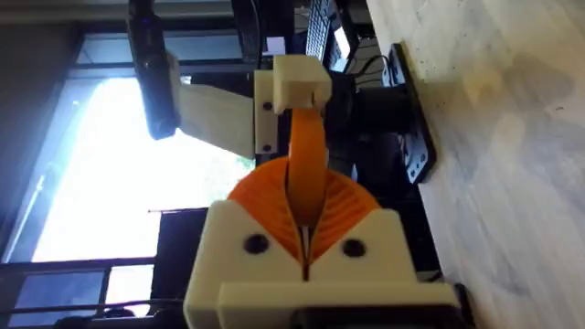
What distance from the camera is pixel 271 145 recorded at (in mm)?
293

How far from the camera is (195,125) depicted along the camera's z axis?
0.343 m

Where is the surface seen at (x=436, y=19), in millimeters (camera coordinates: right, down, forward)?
(159, -160, 380)

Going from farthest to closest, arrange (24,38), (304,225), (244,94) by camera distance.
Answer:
(24,38) → (244,94) → (304,225)

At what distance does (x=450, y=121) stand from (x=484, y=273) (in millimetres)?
154

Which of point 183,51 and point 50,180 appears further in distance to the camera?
point 183,51

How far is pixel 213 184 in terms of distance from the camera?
8.762ft

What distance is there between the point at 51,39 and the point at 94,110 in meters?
0.894

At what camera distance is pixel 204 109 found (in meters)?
0.329

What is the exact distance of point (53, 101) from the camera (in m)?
2.872

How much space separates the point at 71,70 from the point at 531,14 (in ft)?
12.339

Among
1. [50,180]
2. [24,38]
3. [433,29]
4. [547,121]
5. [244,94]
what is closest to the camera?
[547,121]

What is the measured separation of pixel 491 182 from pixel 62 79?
12.091 ft

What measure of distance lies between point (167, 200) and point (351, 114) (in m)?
2.397

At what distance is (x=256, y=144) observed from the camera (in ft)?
0.975

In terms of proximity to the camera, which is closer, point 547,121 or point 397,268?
point 397,268

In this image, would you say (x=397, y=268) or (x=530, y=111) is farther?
(x=530, y=111)

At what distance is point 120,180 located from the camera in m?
2.614

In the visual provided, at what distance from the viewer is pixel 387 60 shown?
0.518 metres

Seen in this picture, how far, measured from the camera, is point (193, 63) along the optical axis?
3.580 metres

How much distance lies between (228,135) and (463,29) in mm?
250

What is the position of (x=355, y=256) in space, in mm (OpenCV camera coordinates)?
(26, 43, 148)

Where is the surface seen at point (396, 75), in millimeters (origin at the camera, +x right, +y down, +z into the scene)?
(145, -123, 487)
